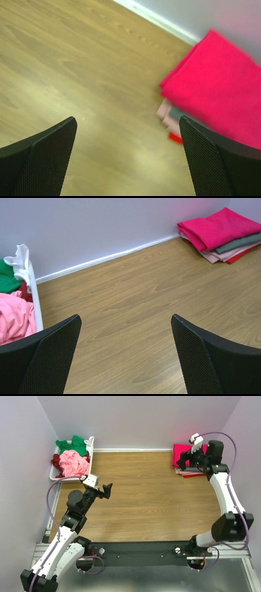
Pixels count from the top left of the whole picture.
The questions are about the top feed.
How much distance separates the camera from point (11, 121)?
1.312 feet

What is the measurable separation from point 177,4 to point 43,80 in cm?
38.5

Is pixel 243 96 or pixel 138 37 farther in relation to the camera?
pixel 138 37

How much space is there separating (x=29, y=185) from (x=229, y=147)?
95mm

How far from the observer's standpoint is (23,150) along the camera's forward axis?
8.3 cm

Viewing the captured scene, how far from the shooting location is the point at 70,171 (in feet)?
1.246

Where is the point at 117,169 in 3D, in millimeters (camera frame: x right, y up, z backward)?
(-28, -155, -387)

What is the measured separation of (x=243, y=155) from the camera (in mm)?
68

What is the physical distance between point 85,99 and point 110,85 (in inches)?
2.68

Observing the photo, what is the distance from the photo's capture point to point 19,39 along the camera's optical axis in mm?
458

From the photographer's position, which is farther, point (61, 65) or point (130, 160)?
point (61, 65)

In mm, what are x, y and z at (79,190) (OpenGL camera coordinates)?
(-107, -193, -371)

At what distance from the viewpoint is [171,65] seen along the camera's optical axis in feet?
1.527

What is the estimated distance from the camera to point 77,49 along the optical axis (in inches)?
18.16

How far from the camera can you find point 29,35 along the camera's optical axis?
463mm

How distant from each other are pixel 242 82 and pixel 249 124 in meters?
0.094

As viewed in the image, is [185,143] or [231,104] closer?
[185,143]
